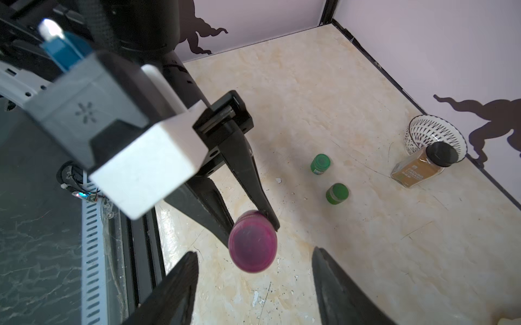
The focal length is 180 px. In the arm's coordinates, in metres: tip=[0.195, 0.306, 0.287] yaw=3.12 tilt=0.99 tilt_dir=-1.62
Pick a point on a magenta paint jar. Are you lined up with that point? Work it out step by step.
Magenta paint jar: pixel (252, 240)
Spot straight below the gripper: (253, 262)
Offset right in the image ≈ 0.000 m
Offset up in the image ≈ 0.012 m
Image right, in the arm's axes = (cos(yaw), sin(yaw)) = (cos(3.12), sin(3.12)) = (-1.000, 0.022)
Image up, in the arm's axes = (-sin(yaw), cos(yaw)) = (-0.022, -1.000)
Move = offset right × image right + offset up × image up = 0.000 × (-1.000, 0.022) + 0.012 × (-0.022, -1.000) = (0.000, -0.012) m
Target = tip + move = (0.195, 0.306) + (0.000, -0.012) = (0.195, 0.294) m
Length of the move = √(0.000² + (-0.012)²) = 0.012 m
Lined up (within 0.02 m)? 0.012 < 0.02, so yes
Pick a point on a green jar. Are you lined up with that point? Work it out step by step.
Green jar: pixel (337, 193)
Spot straight below the gripper: (253, 262)
Offset right in the image ≈ 0.169 m
Offset up in the image ≈ 0.120 m
Image right, in the arm's axes = (cos(yaw), sin(yaw)) = (cos(3.12), sin(3.12)) = (-1.000, 0.022)
Image up, in the arm's axes = (-sin(yaw), cos(yaw)) = (-0.022, -1.000)
Move = offset right × image right + offset up × image up = 0.169 × (-1.000, 0.022) + 0.120 × (-0.022, -1.000) = (-0.172, -0.116) m
Target = tip + move = (0.195, 0.306) + (-0.172, -0.116) = (0.023, 0.190) m
Length of the move = √((-0.172)² + (-0.116)²) = 0.207 m
Lined up (within 0.02 m)? 0.207 ≥ 0.02, so no
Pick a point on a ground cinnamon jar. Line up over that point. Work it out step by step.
Ground cinnamon jar: pixel (437, 156)
Spot straight below the gripper: (253, 262)
Offset right in the image ≈ 0.328 m
Offset up in the image ≈ 0.161 m
Image right, in the arm's axes = (cos(yaw), sin(yaw)) = (cos(3.12), sin(3.12)) = (-1.000, 0.022)
Image up, in the arm's axes = (-sin(yaw), cos(yaw)) = (-0.022, -1.000)
Move = offset right × image right + offset up × image up = 0.328 × (-1.000, 0.022) + 0.161 × (-0.022, -1.000) = (-0.332, -0.154) m
Target = tip + move = (0.195, 0.306) + (-0.332, -0.154) = (-0.137, 0.152) m
Length of the move = √((-0.332)² + (-0.154)²) = 0.366 m
Lined up to begin with (within 0.02 m)? 0.366 ≥ 0.02, so no
